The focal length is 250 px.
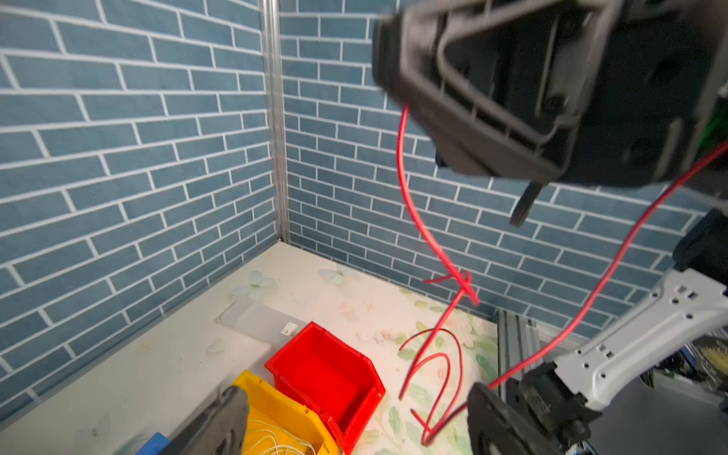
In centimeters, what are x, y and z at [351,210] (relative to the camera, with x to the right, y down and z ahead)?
(-1.3, -9.1, 76.0)

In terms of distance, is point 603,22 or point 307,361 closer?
point 603,22

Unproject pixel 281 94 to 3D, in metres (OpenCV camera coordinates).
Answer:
(-0.201, -0.374, 0.684)

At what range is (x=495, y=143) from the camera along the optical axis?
8.3 centimetres

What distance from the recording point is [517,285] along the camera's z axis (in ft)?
2.13

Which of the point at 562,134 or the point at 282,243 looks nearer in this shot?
the point at 562,134

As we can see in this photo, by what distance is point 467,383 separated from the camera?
88 millimetres

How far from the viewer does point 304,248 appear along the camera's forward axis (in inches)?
35.71

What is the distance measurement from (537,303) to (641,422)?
10.04 inches

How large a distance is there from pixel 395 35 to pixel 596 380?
0.47m

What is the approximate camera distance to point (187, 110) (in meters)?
0.51

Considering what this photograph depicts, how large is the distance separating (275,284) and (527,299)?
0.66m

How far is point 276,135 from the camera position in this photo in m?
0.73

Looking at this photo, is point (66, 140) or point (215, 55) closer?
point (66, 140)

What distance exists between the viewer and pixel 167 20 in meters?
0.44

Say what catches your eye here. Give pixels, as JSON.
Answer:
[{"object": "red cable", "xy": [417, 221]}]

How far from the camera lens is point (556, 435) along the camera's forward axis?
36.3cm

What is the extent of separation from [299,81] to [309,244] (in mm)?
458
